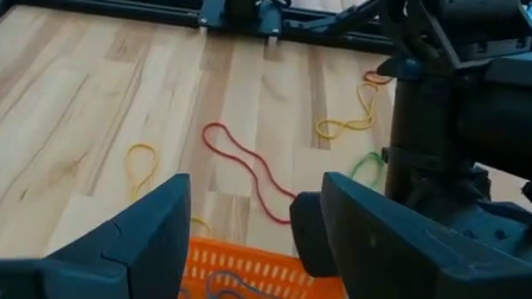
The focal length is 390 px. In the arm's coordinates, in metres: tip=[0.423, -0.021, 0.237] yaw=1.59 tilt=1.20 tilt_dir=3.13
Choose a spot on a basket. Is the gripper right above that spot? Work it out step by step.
Basket: pixel (271, 272)
Where the gripper would land: below the image
Gap right in the image ≈ 0.045 m
Gap up in the image ≈ 0.080 m
Image right, in the arm's axes = (cos(yaw), sin(yaw)) = (cos(1.59), sin(1.59)) = (-0.019, 1.000)
Image up, in the arm's axes = (-sin(yaw), cos(yaw)) = (-1.000, -0.019)
Move = gap right × image right + gap up × image up = 0.045 × (-0.019, 1.000) + 0.080 × (-1.000, -0.019) = (-0.081, 0.043) m
Target = tip + move = (0.423, -0.021) + (-0.081, 0.043) = (0.342, 0.022) m
Length of the move = √((-0.081)² + 0.043²) = 0.092 m
Lined up (within 0.02 m)? 0.092 ≥ 0.02, so no
